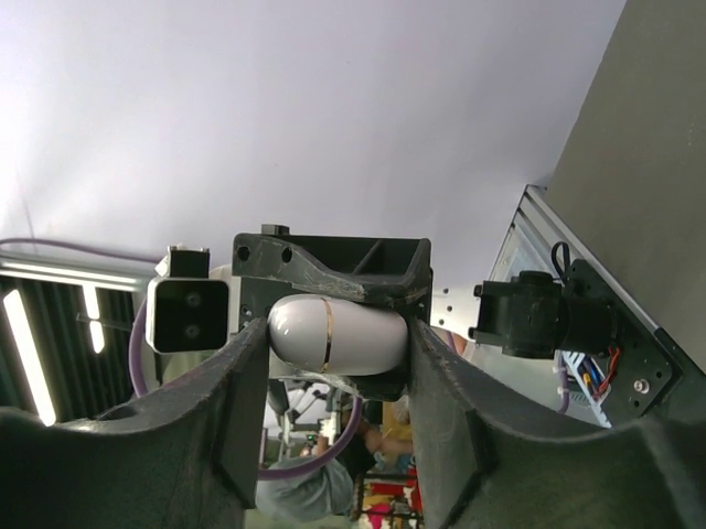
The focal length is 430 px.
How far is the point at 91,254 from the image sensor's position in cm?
78.2

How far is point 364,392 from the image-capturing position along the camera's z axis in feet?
0.441

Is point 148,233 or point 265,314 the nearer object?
point 265,314

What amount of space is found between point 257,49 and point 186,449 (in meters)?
0.643

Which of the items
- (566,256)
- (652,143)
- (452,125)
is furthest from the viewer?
(452,125)

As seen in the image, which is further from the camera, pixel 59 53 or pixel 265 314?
pixel 59 53

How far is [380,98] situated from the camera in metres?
0.642

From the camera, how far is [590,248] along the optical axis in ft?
1.766

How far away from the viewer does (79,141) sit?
666mm

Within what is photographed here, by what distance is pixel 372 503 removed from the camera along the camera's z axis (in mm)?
2671

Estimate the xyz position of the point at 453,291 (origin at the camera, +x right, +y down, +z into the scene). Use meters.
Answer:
(0.115, 0.027, 0.494)

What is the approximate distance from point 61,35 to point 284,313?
2.225 ft

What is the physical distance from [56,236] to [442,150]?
686mm

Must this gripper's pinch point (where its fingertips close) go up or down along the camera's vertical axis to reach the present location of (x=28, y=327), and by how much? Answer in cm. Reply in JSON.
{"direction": "down", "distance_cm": 28.9}

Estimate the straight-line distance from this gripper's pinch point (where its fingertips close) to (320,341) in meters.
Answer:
0.024

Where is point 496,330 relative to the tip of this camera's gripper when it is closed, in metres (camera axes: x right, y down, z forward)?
(0.150, 0.043, 0.289)

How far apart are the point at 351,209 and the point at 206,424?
68.2 centimetres

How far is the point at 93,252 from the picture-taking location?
0.782 meters

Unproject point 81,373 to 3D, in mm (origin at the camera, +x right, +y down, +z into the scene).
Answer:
(-1704, 659, 2681)

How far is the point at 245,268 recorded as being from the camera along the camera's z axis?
220 millimetres

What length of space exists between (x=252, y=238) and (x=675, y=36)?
0.499 meters

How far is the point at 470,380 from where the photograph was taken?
9.1 centimetres

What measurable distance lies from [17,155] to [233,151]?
34.6 cm

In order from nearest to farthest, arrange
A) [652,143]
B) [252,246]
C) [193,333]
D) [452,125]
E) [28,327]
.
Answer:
[252,246], [193,333], [652,143], [452,125], [28,327]

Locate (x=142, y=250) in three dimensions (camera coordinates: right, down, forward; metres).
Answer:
(-0.380, -0.031, 0.779)

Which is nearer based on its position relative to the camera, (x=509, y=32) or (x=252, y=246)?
(x=252, y=246)

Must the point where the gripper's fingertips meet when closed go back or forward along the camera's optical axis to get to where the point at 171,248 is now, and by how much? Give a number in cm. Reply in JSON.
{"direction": "forward", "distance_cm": 10.1}
